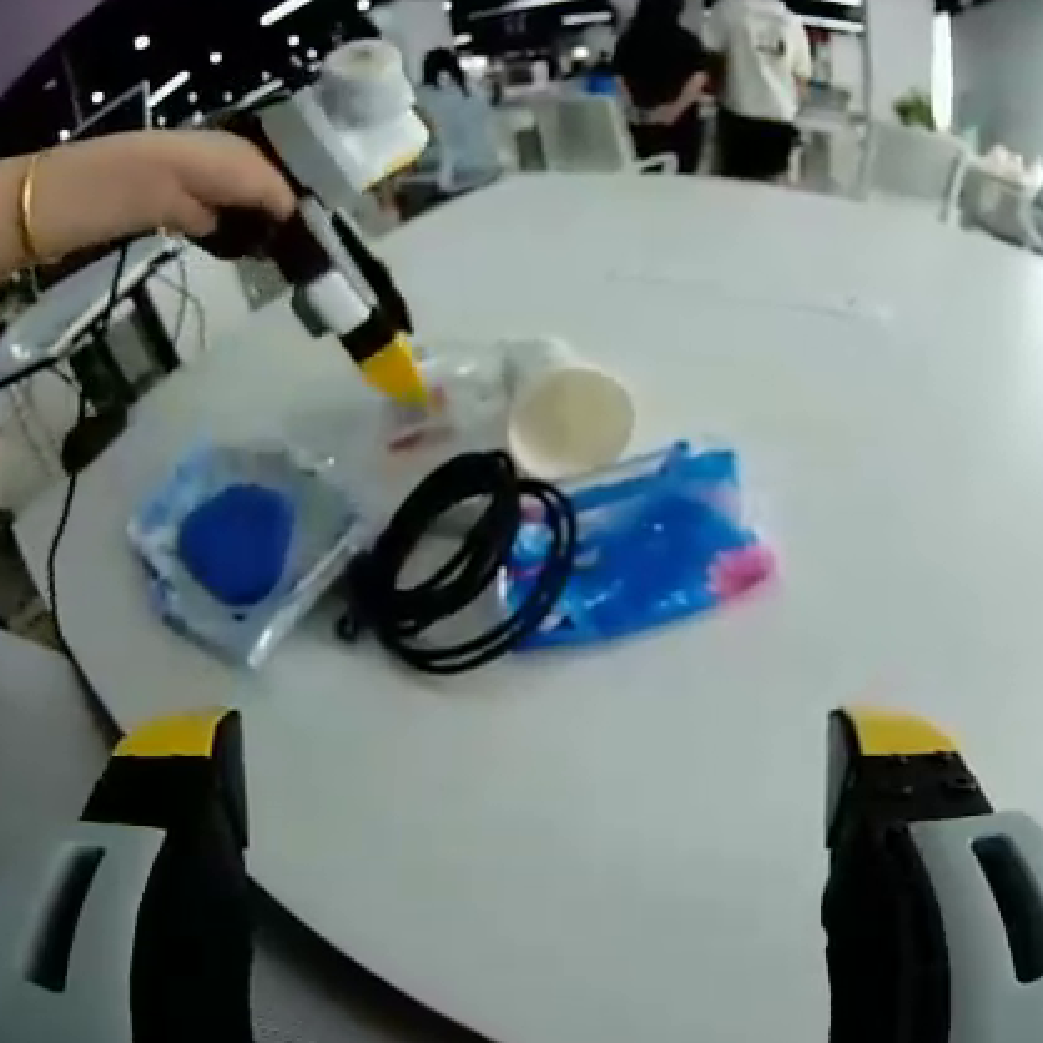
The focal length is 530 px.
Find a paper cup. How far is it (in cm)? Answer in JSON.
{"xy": [567, 427], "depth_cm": 29.2}
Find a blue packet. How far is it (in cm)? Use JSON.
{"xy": [667, 547], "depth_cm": 23.4}
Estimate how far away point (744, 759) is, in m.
0.17
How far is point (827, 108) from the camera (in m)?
3.54
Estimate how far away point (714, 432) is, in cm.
31.6
